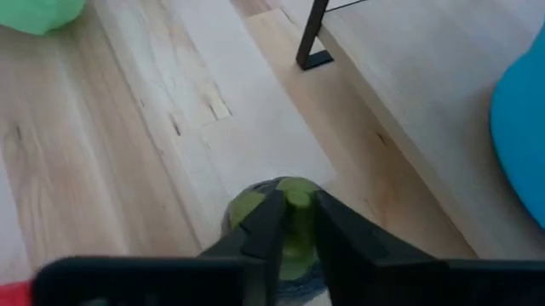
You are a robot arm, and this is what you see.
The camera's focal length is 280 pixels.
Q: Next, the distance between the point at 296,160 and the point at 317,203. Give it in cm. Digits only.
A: 8.6
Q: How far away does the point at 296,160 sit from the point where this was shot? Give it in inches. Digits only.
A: 7.1
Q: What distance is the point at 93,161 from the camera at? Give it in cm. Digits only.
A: 16.3
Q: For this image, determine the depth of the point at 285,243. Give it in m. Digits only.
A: 0.100
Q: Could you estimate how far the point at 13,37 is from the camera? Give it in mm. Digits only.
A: 188
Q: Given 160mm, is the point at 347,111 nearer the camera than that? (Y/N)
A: N
